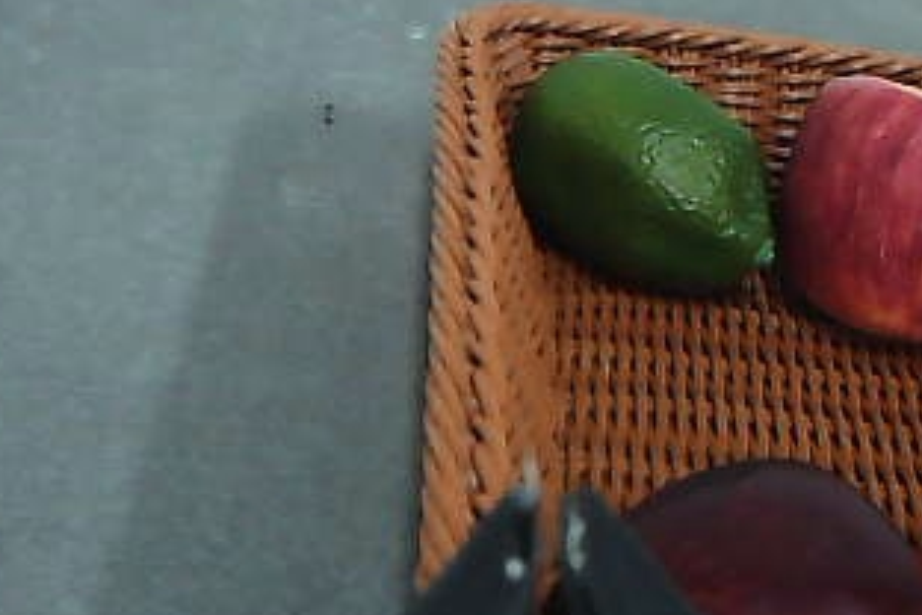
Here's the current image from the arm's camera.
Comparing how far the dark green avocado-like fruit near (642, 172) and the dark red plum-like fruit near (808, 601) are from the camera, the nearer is the dark red plum-like fruit.
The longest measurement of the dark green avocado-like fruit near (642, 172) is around 0.083 m.
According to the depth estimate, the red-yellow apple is 0.343 m from the camera.
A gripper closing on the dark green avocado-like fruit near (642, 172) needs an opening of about 0.059 m.
